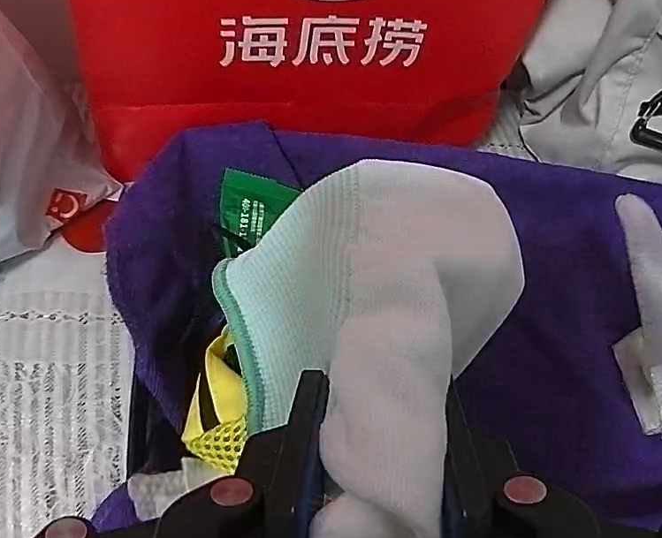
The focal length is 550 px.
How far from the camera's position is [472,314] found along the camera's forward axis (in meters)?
0.131

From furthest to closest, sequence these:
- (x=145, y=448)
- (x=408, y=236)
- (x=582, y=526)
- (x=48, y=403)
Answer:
(x=48, y=403) → (x=145, y=448) → (x=408, y=236) → (x=582, y=526)

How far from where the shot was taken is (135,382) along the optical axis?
19.1 centimetres

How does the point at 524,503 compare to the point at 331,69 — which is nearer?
the point at 524,503

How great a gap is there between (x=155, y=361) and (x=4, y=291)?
0.359 ft

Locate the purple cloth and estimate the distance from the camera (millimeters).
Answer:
[543, 335], 265 millimeters

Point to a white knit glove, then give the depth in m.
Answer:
(392,273), 0.111 m

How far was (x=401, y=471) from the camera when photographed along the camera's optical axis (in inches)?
3.25

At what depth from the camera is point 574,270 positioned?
292mm

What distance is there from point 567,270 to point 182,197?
0.697 feet

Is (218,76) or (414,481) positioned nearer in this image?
(414,481)

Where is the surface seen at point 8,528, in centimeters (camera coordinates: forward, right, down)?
(17.7, -13.6, 10.8)

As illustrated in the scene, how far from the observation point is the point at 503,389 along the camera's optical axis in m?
0.245

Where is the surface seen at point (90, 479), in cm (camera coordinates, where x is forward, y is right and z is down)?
(19.8, -10.1, 8.7)

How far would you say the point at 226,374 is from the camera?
18.4 cm

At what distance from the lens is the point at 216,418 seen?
7.02 inches

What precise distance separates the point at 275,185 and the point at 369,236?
146 millimetres

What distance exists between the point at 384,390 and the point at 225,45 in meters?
0.187

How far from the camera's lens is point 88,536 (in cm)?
6.7
